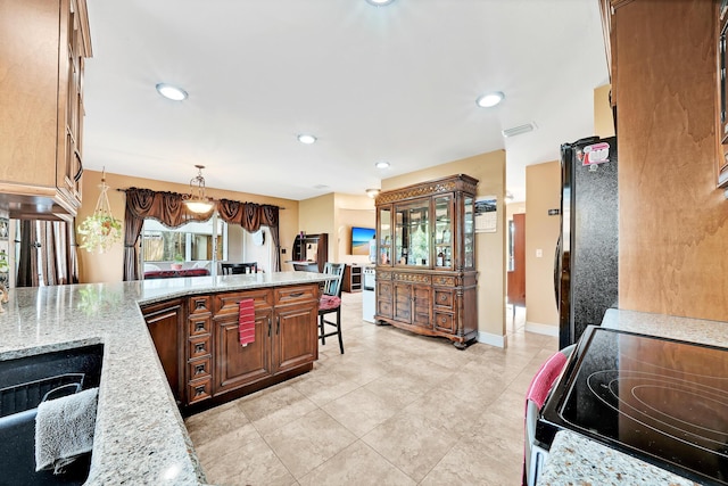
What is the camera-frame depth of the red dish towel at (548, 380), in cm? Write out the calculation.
Opposite edges: (560, 351), (532, 402)
True span parallel to the image plane ~ 16.1 cm
Span in pixels = sqrt((560 - 532)**2 + (402 - 351)**2) = 58 px
Focal length ~ 280 px
Depth = focal length * true span / span in pixels = 280 * 16.1 / 58 = 77.7 cm
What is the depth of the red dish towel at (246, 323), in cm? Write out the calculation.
Opposite edges: (246, 298), (246, 346)
True span parallel to the image plane ~ 37.6 cm
Span in pixels = 346 - 298 = 48 px
Depth = focal length * true span / span in pixels = 280 * 37.6 / 48 = 219.3 cm
